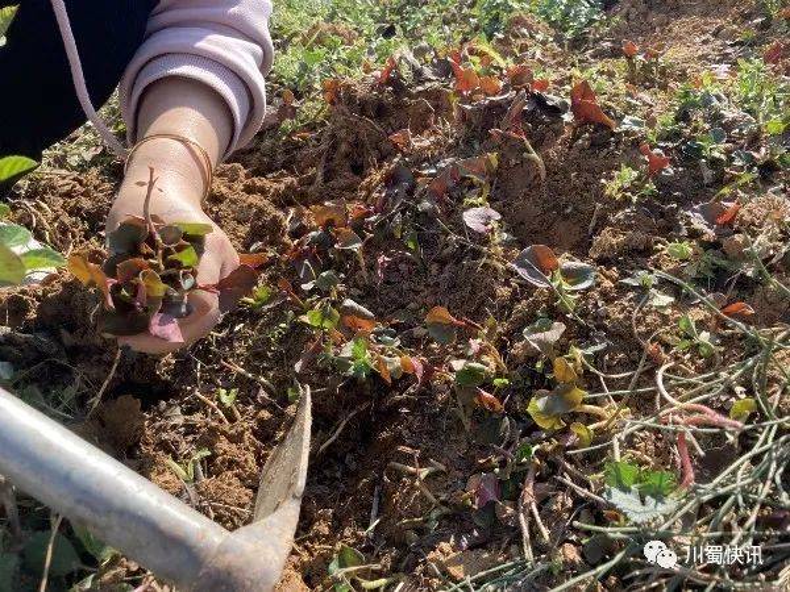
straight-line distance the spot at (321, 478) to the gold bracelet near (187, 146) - 28 centimetres
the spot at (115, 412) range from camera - 89 centimetres
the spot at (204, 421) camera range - 93 centimetres
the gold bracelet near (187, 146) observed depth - 96 centimetres
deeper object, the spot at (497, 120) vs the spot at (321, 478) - the spot at (497, 120)
